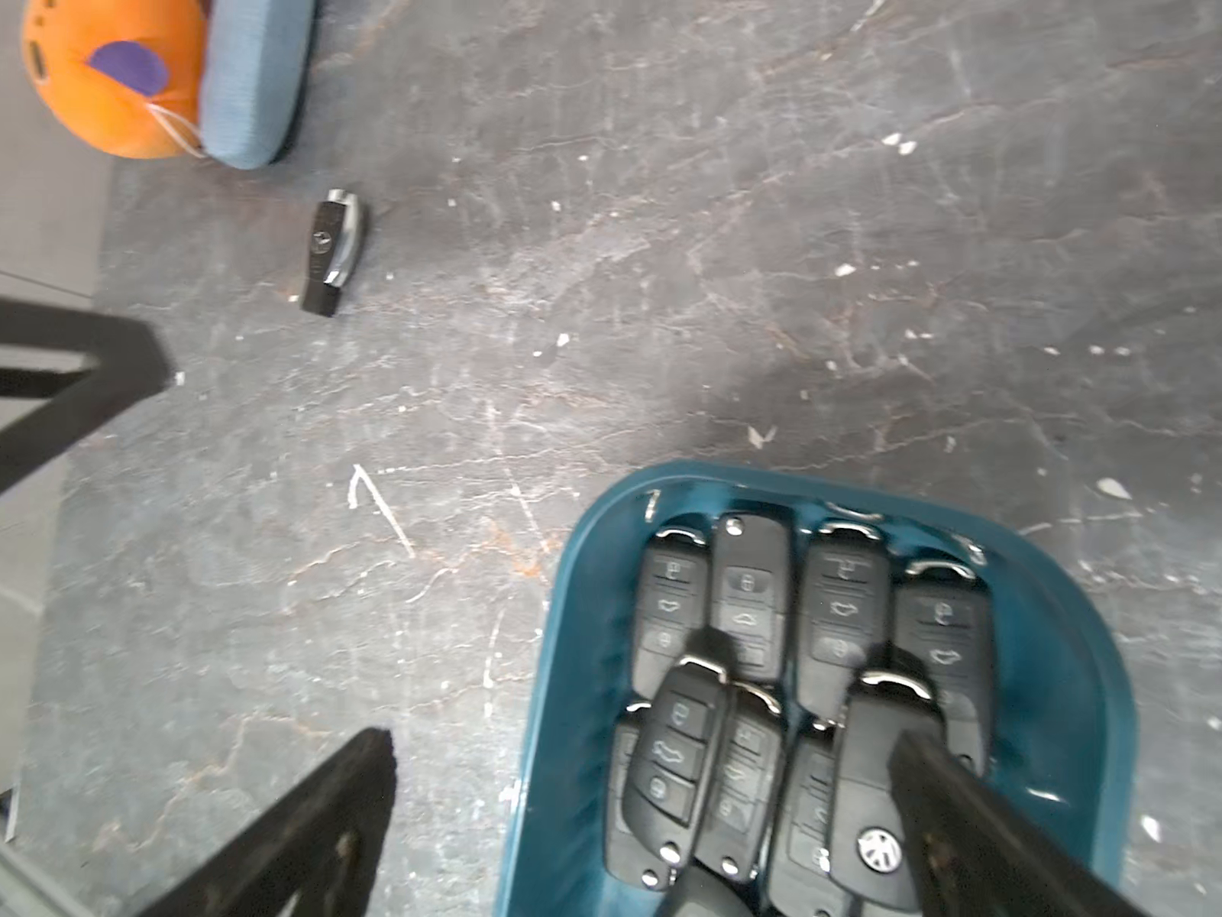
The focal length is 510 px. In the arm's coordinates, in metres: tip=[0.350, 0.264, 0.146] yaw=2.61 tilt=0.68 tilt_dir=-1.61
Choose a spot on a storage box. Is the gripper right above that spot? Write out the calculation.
Storage box: at (1070, 634)
Spot straight below the gripper: (758, 633)
Offset right in the picture ≈ 0.088 m
Offset up in the picture ≈ 0.014 m
Picture right, in the arm's axes = (cos(yaw), sin(yaw)) = (cos(2.61), sin(2.61)) = (-0.862, 0.507)
Picture up, in the arm's axes = (-sin(yaw), cos(yaw)) = (-0.507, -0.862)
Move = offset right × picture right + offset up × picture up = 0.088 × (-0.862, 0.507) + 0.014 × (-0.507, -0.862) = (-0.083, 0.033) m
Goal = tip + move = (0.350, 0.264) + (-0.083, 0.033) = (0.267, 0.297) m
Distance to move = √((-0.083)² + 0.033²) = 0.089 m
Lined up (within 0.02 m)? 0.089 ≥ 0.02, so no
